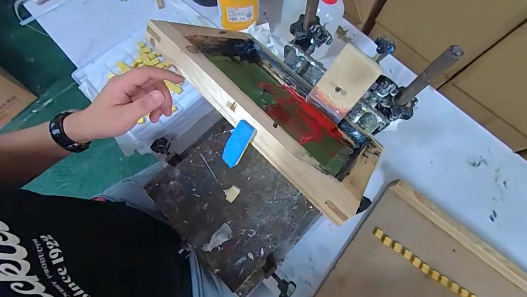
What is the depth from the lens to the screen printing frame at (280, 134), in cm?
32.8
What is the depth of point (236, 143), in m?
0.26
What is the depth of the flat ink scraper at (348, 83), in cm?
35.3
